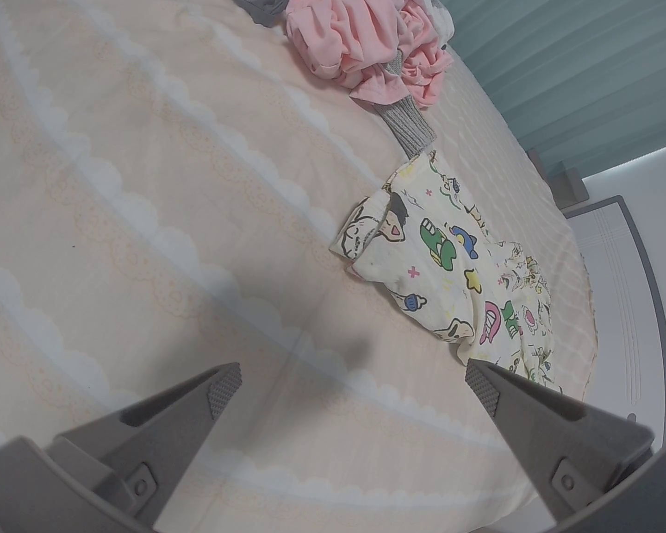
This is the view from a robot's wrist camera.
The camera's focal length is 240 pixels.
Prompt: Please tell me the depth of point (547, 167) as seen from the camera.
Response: 1.219 m.

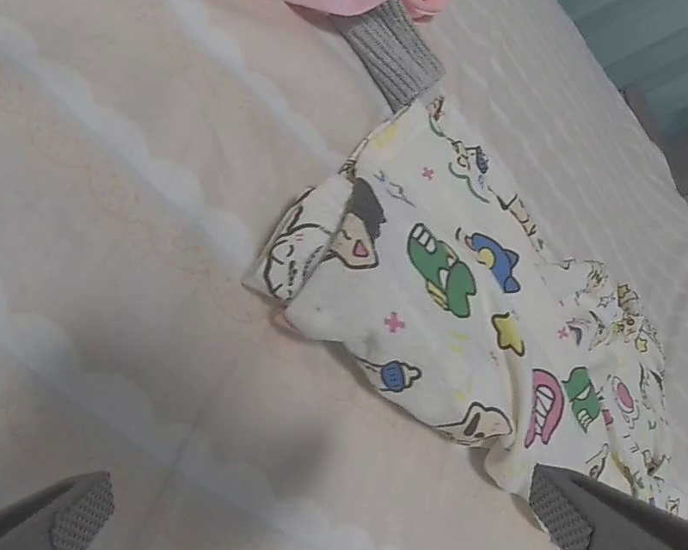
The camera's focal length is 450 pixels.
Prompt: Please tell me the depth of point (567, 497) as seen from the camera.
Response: 0.079 m.

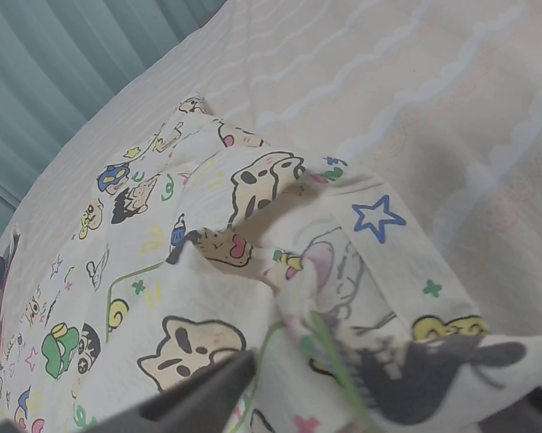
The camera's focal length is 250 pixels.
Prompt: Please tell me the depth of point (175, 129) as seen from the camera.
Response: 0.254 m.

